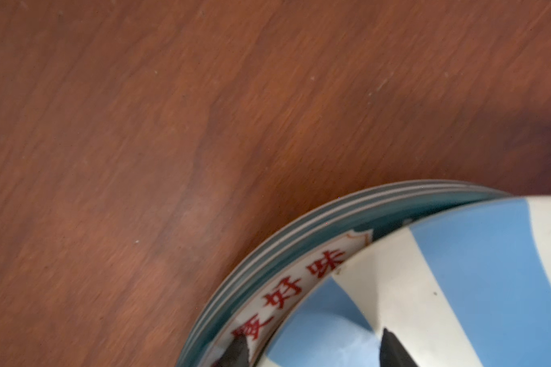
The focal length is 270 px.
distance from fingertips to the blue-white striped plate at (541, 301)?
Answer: ~0.082 metres
